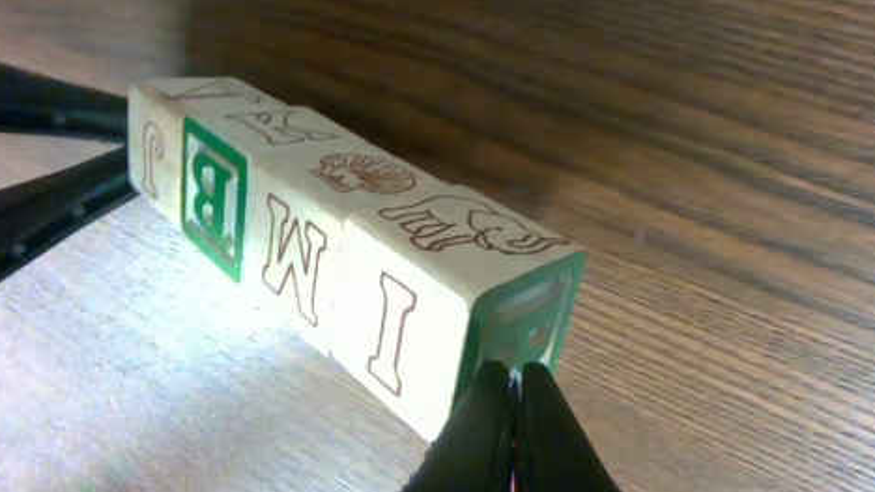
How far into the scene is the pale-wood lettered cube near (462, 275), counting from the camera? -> 9.4 cm
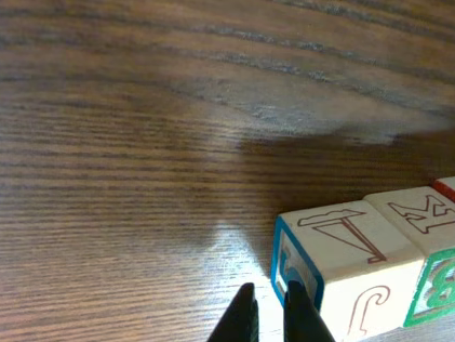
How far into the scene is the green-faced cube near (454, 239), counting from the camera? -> 9.9 cm
